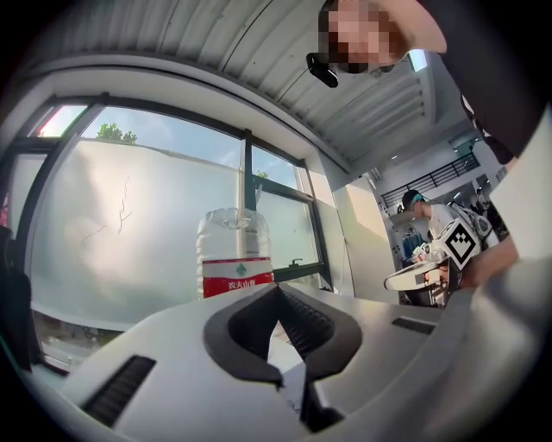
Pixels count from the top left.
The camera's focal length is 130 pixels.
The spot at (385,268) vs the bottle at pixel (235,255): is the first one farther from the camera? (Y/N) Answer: Y
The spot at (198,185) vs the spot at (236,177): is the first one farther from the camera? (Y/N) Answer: N
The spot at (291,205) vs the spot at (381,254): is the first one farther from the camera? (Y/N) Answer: Y
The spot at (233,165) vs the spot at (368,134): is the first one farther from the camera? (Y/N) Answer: N
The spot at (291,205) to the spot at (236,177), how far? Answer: 24.9 inches
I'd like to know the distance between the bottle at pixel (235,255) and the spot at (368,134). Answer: 103.8 inches
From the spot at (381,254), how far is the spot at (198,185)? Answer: 63.3 inches
